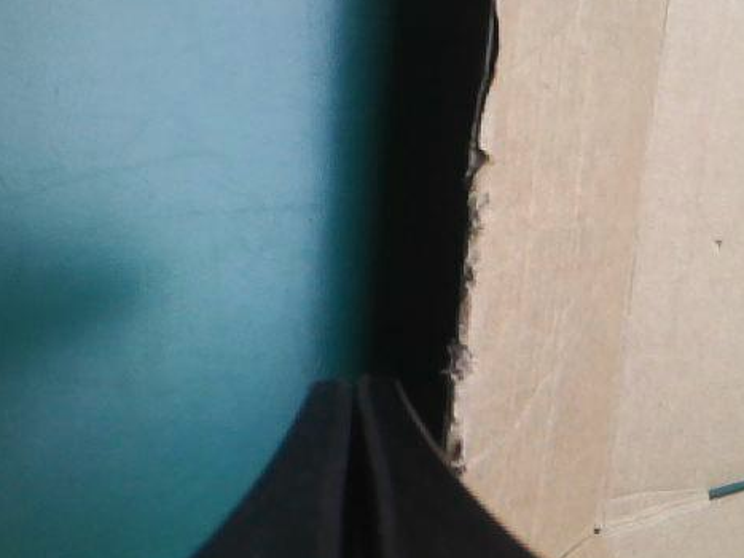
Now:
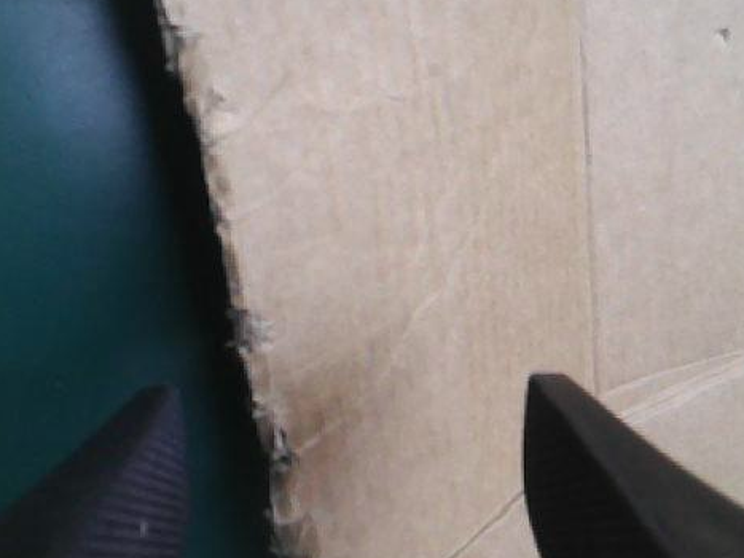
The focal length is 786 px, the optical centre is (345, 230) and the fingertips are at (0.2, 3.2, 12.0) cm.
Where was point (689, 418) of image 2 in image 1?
[660, 536]
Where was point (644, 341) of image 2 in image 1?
[640, 464]
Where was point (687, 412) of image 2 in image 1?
[659, 531]
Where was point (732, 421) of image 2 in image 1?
[686, 547]
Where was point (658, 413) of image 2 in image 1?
[641, 527]
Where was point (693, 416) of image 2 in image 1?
[663, 536]
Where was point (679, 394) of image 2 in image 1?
[655, 514]
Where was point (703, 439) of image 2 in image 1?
[667, 556]
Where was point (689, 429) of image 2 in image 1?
[659, 546]
